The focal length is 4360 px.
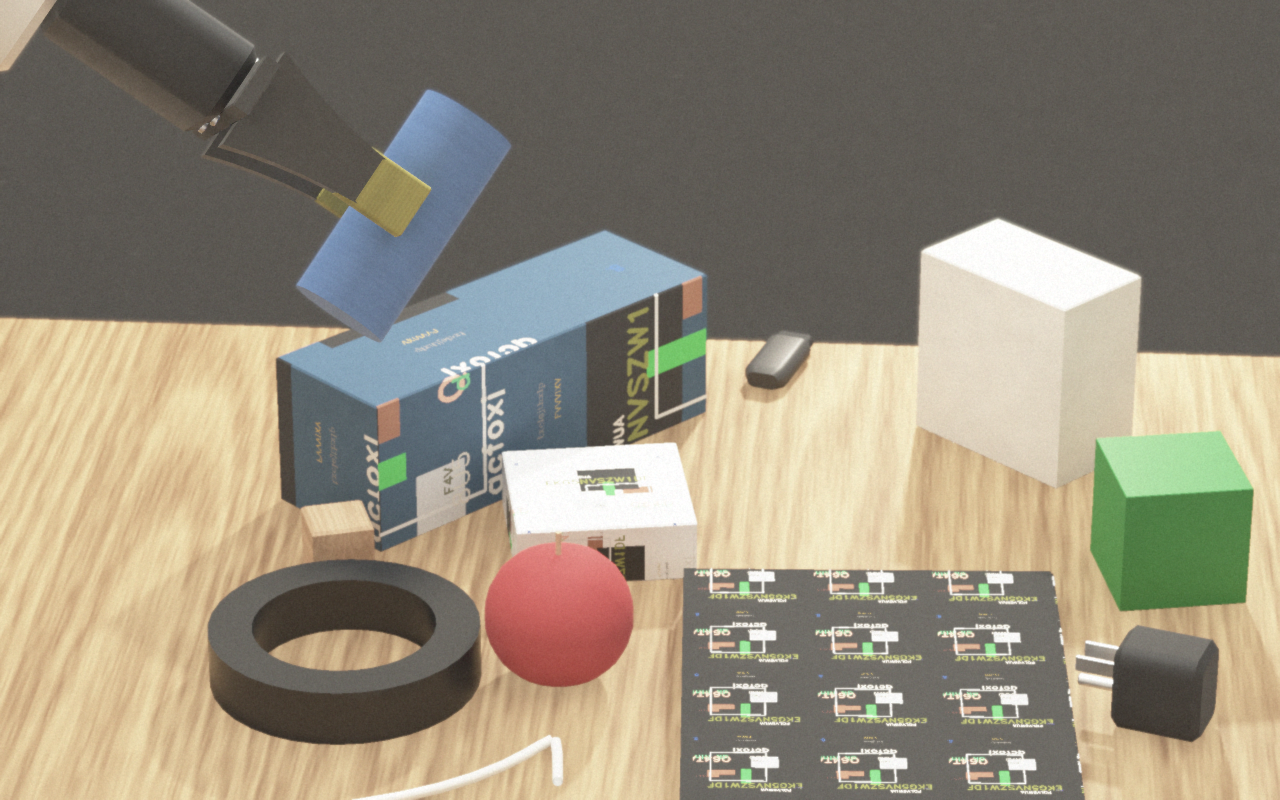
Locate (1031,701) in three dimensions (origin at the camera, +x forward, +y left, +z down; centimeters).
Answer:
(175.5, -15.8, 12.1)

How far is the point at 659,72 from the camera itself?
4.794m

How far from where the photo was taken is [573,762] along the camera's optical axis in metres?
1.744

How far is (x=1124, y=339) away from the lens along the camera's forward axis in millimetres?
1953

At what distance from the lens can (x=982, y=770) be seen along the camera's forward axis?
170.8 cm

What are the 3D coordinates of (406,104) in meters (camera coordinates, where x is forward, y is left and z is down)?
(4.711, 0.252, -0.319)

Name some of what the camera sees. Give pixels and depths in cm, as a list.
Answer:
- plug [1156,681]: 174.7 cm

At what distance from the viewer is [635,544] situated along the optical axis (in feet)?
6.133

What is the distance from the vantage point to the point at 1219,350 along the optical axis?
416.6cm

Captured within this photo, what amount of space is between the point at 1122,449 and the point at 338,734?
14.39 inches

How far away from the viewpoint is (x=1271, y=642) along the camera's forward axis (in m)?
1.831

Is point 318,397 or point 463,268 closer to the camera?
point 318,397

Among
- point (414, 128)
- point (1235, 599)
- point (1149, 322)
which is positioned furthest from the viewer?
point (1149, 322)

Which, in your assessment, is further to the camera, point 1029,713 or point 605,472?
point 605,472

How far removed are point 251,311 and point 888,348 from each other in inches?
87.21

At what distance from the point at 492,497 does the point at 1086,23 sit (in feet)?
10.091

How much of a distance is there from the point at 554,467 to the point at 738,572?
0.361ft

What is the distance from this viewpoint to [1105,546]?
1873 mm
